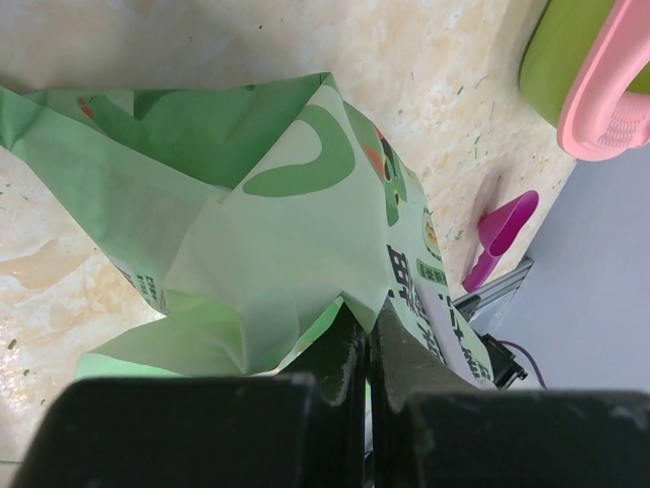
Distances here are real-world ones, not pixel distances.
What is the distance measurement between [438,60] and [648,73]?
362 mm

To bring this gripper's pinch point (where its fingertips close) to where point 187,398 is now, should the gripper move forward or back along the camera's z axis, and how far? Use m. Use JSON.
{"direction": "back", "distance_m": 0.115}

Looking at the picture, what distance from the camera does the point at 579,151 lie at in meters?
0.433

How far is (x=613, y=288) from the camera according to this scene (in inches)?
31.29

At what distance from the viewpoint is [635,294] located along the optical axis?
0.767 m

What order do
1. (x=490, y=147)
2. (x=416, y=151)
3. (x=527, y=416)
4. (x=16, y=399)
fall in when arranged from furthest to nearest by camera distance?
(x=490, y=147) > (x=416, y=151) > (x=16, y=399) > (x=527, y=416)

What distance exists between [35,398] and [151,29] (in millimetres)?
243

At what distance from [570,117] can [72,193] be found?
387mm

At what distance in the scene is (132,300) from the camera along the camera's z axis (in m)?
0.303

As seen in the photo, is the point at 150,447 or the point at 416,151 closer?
the point at 150,447

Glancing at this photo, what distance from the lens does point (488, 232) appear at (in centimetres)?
57.7

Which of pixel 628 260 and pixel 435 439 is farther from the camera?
pixel 628 260

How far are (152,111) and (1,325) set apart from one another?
0.499 ft

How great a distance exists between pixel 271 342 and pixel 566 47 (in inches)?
16.06

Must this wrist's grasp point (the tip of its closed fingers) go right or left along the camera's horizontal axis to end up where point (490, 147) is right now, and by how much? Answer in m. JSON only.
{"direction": "right", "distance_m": 0.178}

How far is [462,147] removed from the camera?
1.493ft

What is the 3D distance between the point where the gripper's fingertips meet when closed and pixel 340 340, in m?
0.051

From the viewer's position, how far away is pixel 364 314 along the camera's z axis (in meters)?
0.114

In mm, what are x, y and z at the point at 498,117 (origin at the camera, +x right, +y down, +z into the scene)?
(191, -139, 465)

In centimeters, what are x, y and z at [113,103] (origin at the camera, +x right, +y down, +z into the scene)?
(-9.5, -6.3, 20.7)

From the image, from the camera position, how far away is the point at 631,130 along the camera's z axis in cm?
47.5

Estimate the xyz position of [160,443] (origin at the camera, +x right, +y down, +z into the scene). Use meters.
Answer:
(-0.011, 0.014, 0.032)

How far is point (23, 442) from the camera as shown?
12.57 inches

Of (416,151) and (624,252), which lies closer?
(416,151)

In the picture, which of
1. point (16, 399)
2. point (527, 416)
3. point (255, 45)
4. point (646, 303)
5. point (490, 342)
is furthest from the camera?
point (646, 303)

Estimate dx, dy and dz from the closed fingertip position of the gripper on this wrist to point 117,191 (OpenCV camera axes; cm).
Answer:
(-9.6, -4.0, 3.2)
